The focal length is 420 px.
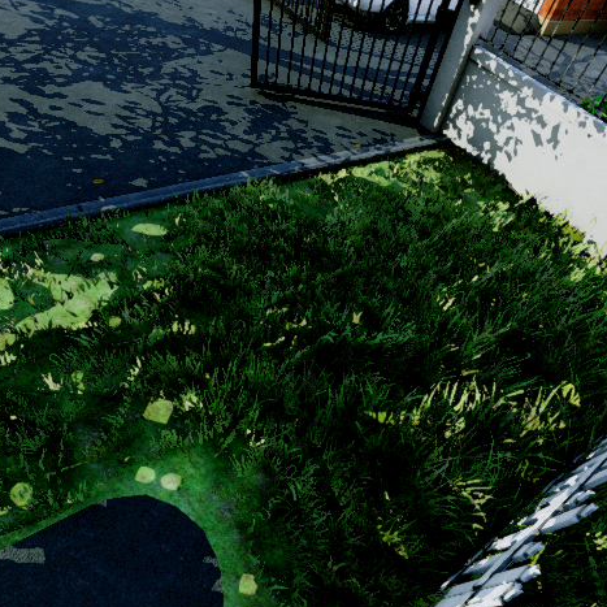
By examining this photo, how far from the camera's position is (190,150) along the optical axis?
557 centimetres

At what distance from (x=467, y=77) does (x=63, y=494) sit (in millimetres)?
7110

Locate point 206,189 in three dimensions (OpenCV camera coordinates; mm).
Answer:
(-1109, -1291, 5028)

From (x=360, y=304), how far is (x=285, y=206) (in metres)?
1.60

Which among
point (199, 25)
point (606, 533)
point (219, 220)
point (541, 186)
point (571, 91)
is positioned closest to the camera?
point (606, 533)

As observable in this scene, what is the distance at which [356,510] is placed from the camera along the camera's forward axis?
2.85 meters

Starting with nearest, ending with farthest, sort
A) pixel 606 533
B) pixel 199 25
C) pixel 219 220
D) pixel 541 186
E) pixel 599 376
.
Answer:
pixel 606 533, pixel 599 376, pixel 219 220, pixel 541 186, pixel 199 25

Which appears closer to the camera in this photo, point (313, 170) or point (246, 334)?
point (246, 334)

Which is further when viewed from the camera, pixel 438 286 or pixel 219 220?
pixel 219 220

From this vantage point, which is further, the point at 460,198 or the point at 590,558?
the point at 460,198

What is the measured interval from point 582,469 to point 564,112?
183 inches

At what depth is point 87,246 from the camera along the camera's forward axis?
4.17 metres

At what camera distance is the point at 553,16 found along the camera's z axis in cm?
1183

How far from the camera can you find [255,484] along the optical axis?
9.41 feet

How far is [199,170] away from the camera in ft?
17.5

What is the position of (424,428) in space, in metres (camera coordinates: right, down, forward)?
(0.95, 0.98, 3.11)

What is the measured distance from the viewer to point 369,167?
19.9 feet

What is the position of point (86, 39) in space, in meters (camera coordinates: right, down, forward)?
(-3.33, -4.03, 7.08)

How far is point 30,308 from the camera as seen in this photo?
11.9 ft

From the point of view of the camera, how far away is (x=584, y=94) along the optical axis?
9.56 m

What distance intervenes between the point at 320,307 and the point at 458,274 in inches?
63.6

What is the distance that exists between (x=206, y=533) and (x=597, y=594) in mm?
2528

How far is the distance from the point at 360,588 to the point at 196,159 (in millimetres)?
4961
